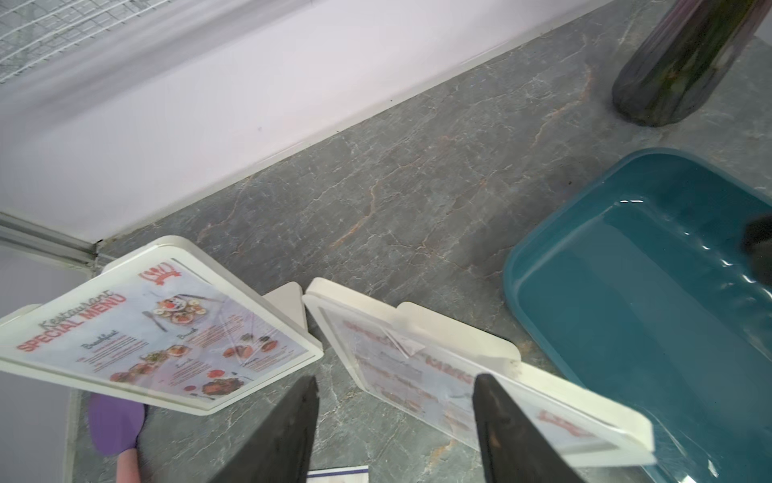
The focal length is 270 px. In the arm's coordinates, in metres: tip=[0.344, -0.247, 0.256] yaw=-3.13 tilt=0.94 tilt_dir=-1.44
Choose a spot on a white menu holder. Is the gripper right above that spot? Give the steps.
White menu holder: pixel (414, 356)
Where the gripper would land: (414, 387)
Error right in the picture ≈ 0.004 m
Error up in the picture ≈ 0.014 m
Picture right, in the arm's axes = (cos(yaw), sin(yaw)) = (cos(-3.13), sin(-3.13)) = (-1.000, -0.012)
Picture up, in the arm's axes = (-sin(yaw), cos(yaw)) = (0.012, -1.000)
Move = error right × picture right + error up × picture up = 0.004 × (-1.000, -0.012) + 0.014 × (0.012, -1.000) = (-0.004, -0.014) m
New position = tip + move = (0.344, -0.247) + (-0.004, -0.014) = (0.340, -0.261) m
Length of the move = √((-0.004)² + (-0.014)²) = 0.015 m
Lined up (within 0.02 m)? 0.015 < 0.02, so yes
